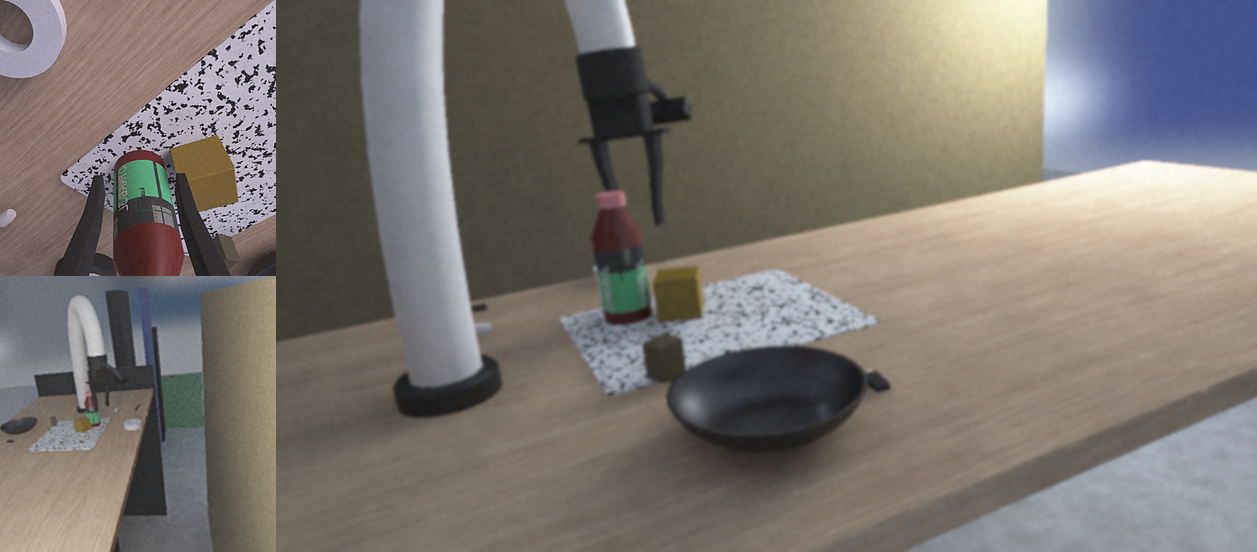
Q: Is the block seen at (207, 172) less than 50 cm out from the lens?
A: Yes.
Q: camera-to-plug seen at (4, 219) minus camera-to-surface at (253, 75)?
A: 7.2 cm.
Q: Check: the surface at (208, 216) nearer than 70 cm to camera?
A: Yes.
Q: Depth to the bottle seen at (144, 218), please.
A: 19.1 cm.
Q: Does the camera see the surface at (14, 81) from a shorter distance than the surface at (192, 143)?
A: Yes.
